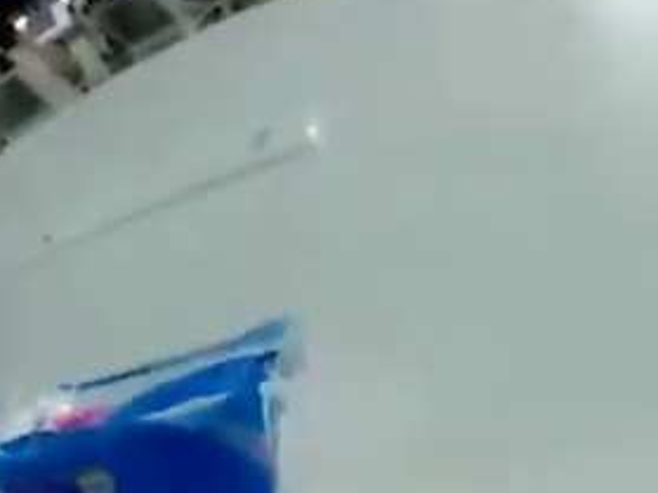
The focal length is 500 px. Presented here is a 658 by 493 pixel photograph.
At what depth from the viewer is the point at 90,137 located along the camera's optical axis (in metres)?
0.583

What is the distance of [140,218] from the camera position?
328 mm

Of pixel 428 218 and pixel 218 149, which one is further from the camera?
pixel 218 149

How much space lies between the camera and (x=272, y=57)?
495 millimetres

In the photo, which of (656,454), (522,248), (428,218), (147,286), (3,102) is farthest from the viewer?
(3,102)

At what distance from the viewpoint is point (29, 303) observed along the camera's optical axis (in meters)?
0.309

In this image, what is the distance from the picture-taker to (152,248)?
0.943 ft

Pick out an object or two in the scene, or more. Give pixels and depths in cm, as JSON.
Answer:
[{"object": "white strip", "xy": [199, 189], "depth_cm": 32.1}, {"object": "blue packet", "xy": [128, 472], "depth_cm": 14.1}]

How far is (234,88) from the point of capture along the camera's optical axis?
46.4 centimetres

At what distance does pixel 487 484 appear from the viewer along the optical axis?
12.2cm

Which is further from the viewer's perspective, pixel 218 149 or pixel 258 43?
pixel 258 43

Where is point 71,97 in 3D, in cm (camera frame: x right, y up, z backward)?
(-132.6, 84.7, -234.3)

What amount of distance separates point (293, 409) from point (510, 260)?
0.319 feet

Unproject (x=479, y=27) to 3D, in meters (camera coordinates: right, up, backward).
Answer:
(0.126, 0.183, -0.372)

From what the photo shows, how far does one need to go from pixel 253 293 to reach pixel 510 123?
0.525 ft

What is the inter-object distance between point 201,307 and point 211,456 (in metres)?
0.099

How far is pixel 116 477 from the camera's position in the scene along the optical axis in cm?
14.2

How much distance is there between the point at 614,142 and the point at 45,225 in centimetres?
44.4
